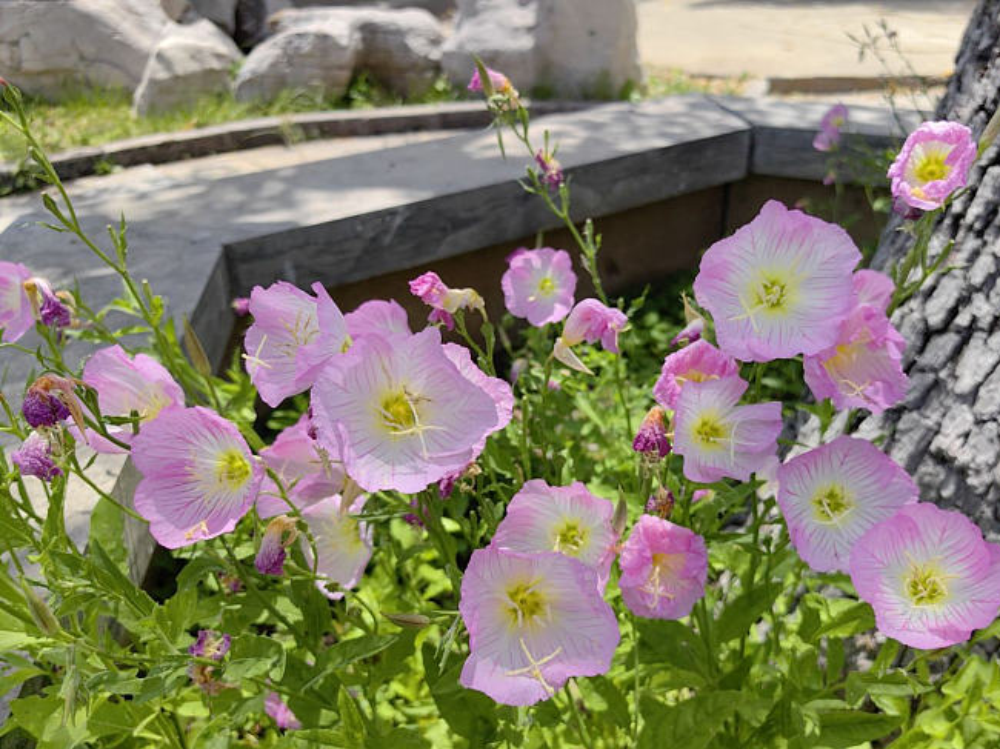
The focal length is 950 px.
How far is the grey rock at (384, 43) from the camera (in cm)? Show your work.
Edges: (286, 8), (430, 87)
Physical size ≈ 30.5 cm
Apparent size = √((430 − 286)² + (87 − 8)²) = 164 px
Depth = focal length × physical size / apparent size = 950 × 30.5 / 164 = 176.7 cm
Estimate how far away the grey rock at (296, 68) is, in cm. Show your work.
Edges: (240, 66), (359, 57)
Physical size ≈ 21.3 cm
Apparent size = √((359 − 240)² + (66 − 57)²) = 119 px
Depth = focal length × physical size / apparent size = 950 × 21.3 / 119 = 170.0 cm
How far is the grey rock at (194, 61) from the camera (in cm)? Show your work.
Edges: (144, 66), (240, 65)
Physical size ≈ 16.8 cm
Apparent size = √((240 − 144)² + (66 − 65)²) = 96 px
Depth = focal length × physical size / apparent size = 950 × 16.8 / 96 = 166.2 cm
